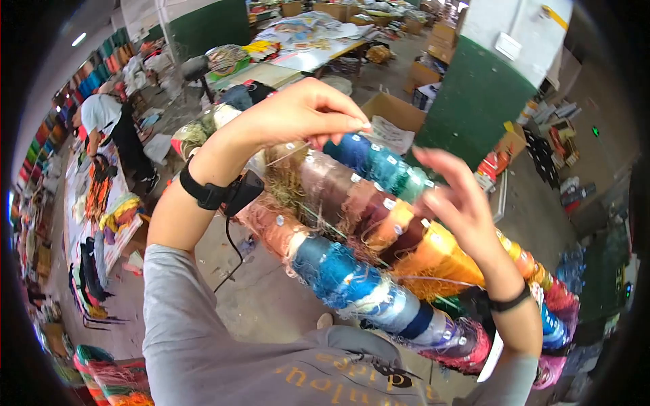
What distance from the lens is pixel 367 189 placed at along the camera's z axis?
513 mm

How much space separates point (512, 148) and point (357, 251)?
160.4 centimetres

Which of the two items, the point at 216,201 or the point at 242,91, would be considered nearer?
the point at 216,201

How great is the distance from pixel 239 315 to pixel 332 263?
120.6cm

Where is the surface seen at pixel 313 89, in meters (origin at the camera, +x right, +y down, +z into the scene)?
(-0.014, -0.114, 0.181)

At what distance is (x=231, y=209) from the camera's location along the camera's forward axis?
27.5 cm

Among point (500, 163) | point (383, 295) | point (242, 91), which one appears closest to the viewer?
point (383, 295)

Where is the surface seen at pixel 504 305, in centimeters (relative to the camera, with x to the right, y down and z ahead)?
(24.9, 14.0, 18.8)

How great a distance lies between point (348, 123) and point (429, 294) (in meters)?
0.652

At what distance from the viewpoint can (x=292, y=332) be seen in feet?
3.881

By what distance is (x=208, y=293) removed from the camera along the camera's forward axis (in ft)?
0.890

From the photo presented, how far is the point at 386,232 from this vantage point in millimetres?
513

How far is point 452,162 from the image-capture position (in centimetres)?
19.5

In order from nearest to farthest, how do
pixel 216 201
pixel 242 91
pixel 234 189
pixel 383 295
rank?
1. pixel 216 201
2. pixel 234 189
3. pixel 383 295
4. pixel 242 91

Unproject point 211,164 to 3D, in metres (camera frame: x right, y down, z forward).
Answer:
(-0.118, -0.042, 0.186)

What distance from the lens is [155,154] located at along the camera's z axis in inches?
51.11

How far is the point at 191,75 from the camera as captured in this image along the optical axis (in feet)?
3.011

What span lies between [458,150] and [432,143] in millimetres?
159

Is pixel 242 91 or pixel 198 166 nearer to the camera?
pixel 198 166

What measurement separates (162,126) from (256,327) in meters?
2.459

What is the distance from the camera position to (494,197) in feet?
4.620

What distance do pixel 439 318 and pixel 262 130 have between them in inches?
22.48
